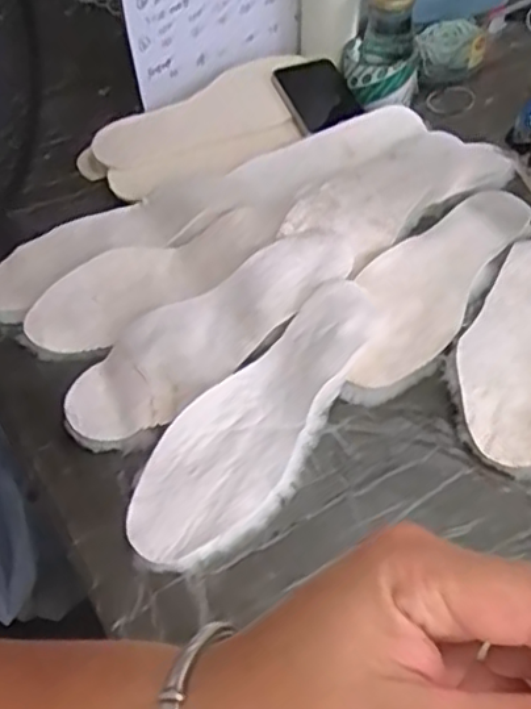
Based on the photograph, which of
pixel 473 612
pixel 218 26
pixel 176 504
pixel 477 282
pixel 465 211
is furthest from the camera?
pixel 218 26

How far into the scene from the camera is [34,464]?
1.830ft

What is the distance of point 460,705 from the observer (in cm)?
17.9

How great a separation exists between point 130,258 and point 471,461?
339mm

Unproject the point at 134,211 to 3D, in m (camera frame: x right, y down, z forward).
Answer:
(-0.126, -0.137, 0.737)

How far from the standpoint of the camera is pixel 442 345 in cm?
61.5

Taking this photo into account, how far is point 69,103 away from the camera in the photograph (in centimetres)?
93.1

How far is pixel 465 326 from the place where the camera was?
24.70 inches

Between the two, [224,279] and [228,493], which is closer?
[228,493]

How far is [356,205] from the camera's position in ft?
2.311

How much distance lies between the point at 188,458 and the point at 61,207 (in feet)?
1.151

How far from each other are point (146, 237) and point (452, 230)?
0.284 meters

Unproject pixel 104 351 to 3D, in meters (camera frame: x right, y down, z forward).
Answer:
(-0.133, -0.002, 0.625)

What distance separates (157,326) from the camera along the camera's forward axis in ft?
2.043

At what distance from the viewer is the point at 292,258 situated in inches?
25.79

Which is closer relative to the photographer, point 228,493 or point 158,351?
point 228,493

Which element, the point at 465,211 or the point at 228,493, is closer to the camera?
the point at 228,493

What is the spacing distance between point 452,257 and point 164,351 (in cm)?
27.0

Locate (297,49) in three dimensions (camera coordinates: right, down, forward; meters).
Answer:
(0.037, -0.355, 0.916)

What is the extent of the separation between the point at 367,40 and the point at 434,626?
0.789m

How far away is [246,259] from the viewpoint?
0.664m

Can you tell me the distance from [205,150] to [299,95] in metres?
0.182

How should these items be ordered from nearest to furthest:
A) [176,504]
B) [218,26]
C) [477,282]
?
[176,504] → [477,282] → [218,26]
